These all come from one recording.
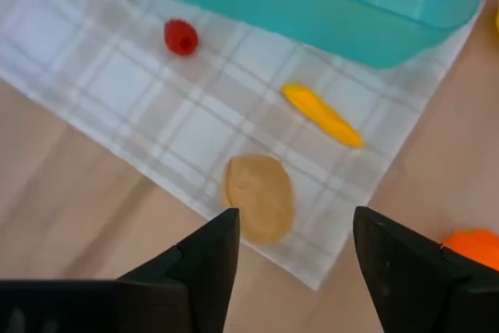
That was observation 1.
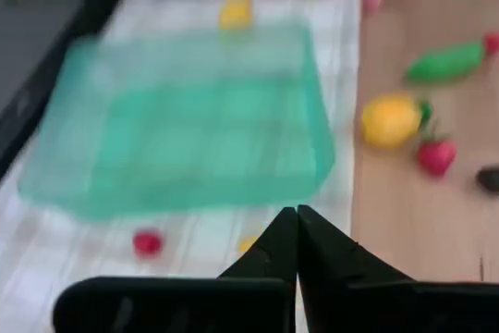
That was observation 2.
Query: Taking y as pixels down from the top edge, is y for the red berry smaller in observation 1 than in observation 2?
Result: Yes
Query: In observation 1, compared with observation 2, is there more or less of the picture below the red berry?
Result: More
